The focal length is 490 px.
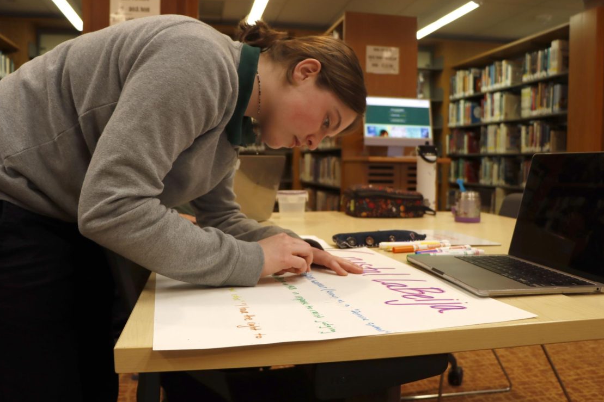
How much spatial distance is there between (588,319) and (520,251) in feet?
1.18

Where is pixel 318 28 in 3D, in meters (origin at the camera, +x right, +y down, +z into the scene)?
(0.23, -2.43, 6.80)

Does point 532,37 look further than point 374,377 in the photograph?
Yes

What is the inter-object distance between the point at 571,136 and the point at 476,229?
3053mm

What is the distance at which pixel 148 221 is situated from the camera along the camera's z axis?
0.65 metres

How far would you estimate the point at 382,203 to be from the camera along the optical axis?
1830mm

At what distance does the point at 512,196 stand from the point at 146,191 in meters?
1.81

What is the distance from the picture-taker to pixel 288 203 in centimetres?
185

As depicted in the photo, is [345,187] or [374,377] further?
[345,187]

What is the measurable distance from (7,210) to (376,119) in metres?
2.45

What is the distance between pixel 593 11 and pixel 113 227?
166 inches

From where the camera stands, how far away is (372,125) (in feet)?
9.75

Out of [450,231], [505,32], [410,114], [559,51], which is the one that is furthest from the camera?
[505,32]

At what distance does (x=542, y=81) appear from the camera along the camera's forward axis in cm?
488

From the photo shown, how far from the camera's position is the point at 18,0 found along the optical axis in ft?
18.4

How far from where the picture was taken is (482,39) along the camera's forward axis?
23.5 feet

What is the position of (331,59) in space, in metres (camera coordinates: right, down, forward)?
(0.05, -0.25, 0.87)

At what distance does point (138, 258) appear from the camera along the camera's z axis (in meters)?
0.67

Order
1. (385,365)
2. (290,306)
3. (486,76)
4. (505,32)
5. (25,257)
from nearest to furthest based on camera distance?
(385,365)
(290,306)
(25,257)
(486,76)
(505,32)

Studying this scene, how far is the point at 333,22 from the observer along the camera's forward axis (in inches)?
253

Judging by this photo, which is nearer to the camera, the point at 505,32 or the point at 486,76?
the point at 486,76

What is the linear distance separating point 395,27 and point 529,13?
3699 mm

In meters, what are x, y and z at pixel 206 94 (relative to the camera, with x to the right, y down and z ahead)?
(-0.13, -0.15, 0.68)
